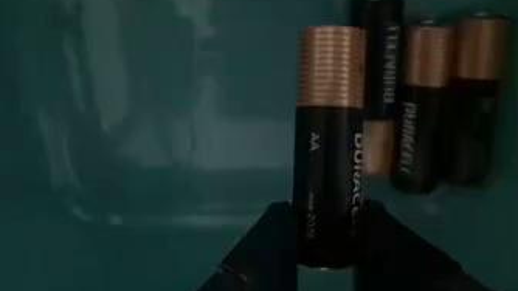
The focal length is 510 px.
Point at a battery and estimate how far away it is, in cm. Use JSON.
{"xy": [328, 192], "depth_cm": 9.4}
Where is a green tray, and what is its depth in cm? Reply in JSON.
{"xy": [96, 22], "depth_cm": 14.5}
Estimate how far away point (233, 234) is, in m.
0.16
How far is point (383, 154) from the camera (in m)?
0.14
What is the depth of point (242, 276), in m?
0.07
